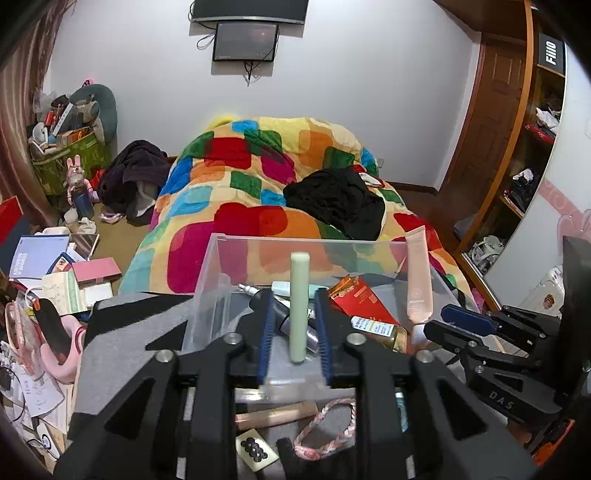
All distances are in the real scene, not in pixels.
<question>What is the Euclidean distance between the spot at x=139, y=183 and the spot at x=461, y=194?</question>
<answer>248.0 centimetres</answer>
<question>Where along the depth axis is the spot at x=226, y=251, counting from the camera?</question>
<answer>24.7 centimetres</answer>
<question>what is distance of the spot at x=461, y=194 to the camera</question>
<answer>178.1 centimetres</answer>
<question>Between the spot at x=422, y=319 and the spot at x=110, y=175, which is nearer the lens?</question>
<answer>the spot at x=422, y=319</answer>
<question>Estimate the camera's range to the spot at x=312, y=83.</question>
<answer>134.4 centimetres</answer>
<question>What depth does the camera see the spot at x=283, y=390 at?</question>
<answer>13.2 centimetres</answer>
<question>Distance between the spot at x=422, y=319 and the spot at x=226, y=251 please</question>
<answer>23.9 centimetres</answer>
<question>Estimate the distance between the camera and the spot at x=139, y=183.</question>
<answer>66.1 centimetres</answer>
